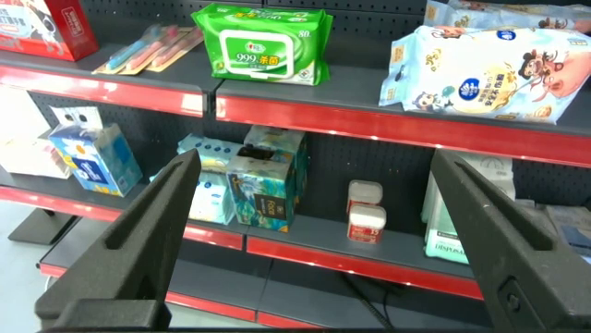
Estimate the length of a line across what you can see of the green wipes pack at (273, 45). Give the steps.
Actual span: about 18.4 cm
Edges: (205, 41), (324, 48)
Span in pixels = sqrt((324 - 205)^2 + (48 - 41)^2) = 119 px
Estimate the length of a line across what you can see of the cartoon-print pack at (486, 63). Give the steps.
Actual span: about 10.9 cm
Edges: (483, 117), (489, 30)
Span in pixels = sqrt((489 - 483)^2 + (117 - 30)^2) = 87 px
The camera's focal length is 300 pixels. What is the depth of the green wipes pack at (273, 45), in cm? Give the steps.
Depth = focal length * actual span / span in pixels = 300 * 18.4 / 119 = 46.4 cm
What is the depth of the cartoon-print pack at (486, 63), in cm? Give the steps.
Depth = focal length * actual span / span in pixels = 300 * 10.9 / 87 = 37.6 cm
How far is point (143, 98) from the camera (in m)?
0.501
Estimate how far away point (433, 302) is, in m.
0.955
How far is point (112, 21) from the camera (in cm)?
70.4
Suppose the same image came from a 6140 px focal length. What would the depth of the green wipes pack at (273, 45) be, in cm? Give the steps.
Depth = focal length * actual span / span in pixels = 6140 * 18.4 / 119 = 949.4 cm
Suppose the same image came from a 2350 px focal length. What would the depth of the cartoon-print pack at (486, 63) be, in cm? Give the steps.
Depth = focal length * actual span / span in pixels = 2350 * 10.9 / 87 = 294.4 cm
